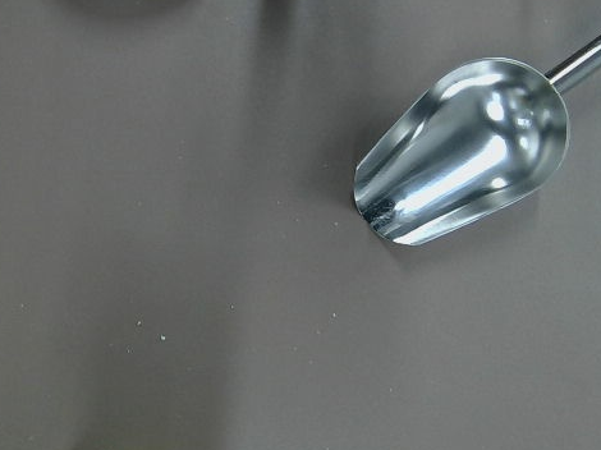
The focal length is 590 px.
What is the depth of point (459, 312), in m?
0.407
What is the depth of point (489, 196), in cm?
39.7
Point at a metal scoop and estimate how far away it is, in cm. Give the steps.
Position in the image: (481, 139)
Edge pixels: (485, 58), (549, 175)
Span in pixels = sqrt((549 - 485)^2 + (175 - 58)^2) = 133 px
Real span: about 8.8 cm
Distance from the camera = focal length * real span / span in pixels = 590 * 8.8 / 133 = 39.0 cm
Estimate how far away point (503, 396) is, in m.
0.397
